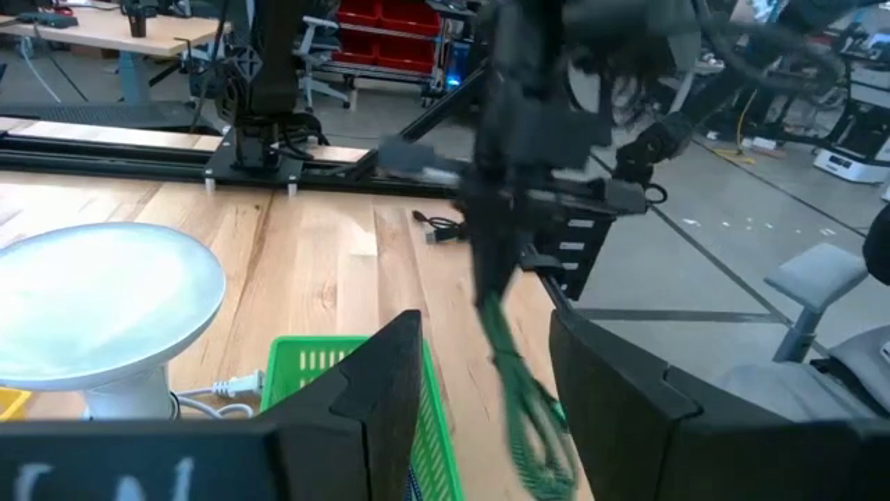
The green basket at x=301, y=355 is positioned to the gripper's left.
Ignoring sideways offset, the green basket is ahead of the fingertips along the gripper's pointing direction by 19.1 centimetres.
